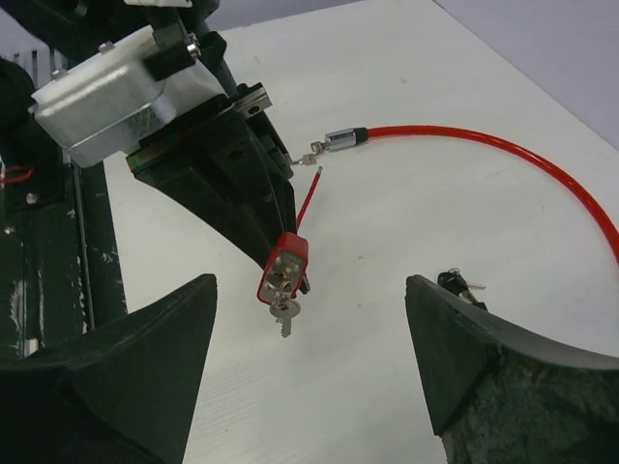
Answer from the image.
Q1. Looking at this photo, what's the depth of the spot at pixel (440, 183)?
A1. About 0.514 meters

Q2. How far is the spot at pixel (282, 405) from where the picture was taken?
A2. About 0.359 meters

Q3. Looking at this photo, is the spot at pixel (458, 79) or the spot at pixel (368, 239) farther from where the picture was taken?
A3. The spot at pixel (458, 79)

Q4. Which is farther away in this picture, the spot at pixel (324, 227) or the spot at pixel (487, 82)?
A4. The spot at pixel (487, 82)

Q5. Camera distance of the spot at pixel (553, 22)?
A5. About 0.576 meters

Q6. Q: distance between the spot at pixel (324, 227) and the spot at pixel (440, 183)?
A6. About 0.176 meters

